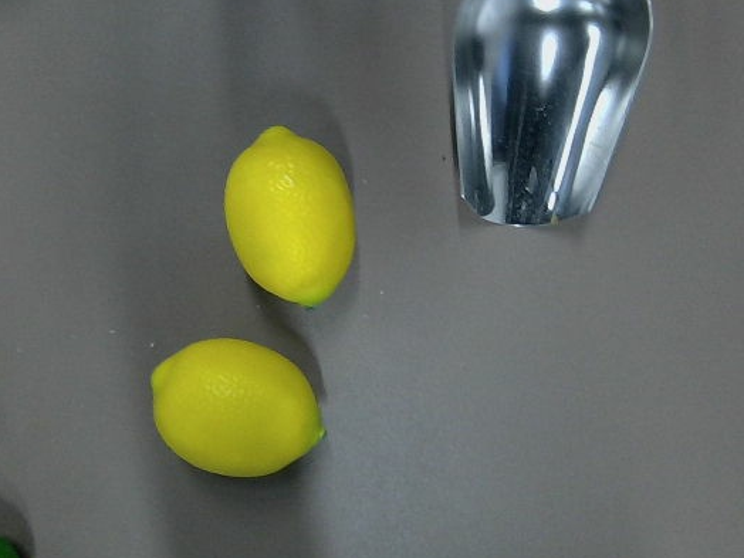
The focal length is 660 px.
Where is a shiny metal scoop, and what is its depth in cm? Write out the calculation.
Pixel: (554, 16)
Opposite edges: (455, 61), (645, 61)
Span in pixels = 645 - 455 = 190 px
Real span ≈ 9.8 cm
Distance = focal length · real span / span in pixels = 660 · 9.8 / 190 = 34.0 cm
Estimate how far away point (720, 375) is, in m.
0.379
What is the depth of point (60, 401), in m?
0.385
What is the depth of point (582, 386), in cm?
38.1
